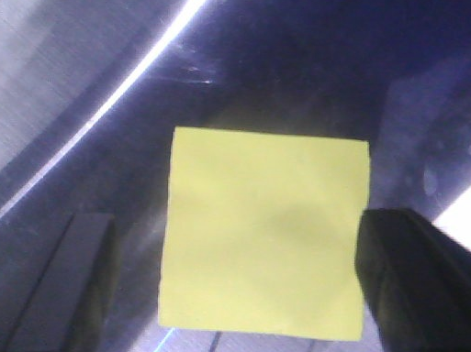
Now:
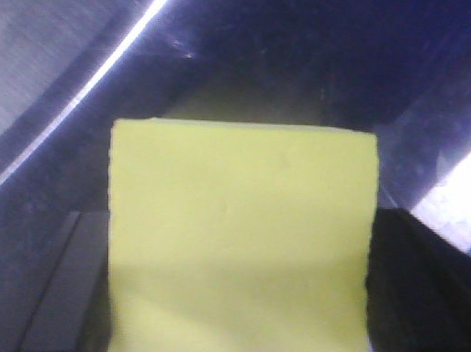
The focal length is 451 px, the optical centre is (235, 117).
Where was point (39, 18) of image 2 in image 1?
[76, 33]
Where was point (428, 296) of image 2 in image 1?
on the gripper
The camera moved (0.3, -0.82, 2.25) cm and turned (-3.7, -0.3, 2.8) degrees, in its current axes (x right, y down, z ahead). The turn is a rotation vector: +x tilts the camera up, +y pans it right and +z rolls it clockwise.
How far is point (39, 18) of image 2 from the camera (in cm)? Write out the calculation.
In image 1: (76, 33)
Lens distortion: small
Without the rotation = (76, 33) rotated by (3.7, 0.3, -2.8) degrees = (72, 11)
Disparity in x = 72 - 39 = 33 px
Pixels from centre = 72 - 235 = -163 px
Depth = (focal length * move right - pixels from centre * move ahead) / disparity = (451 * 0.3 - (-163) * 2.25) / 33 = (135.3 - (-366.75)) / 33 = 502.05 / 33 = 15.2 cm
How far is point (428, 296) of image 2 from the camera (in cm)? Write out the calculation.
In image 1: it moves with the camera, so can't triangulate
Depth by eye ~ 7.8 cm
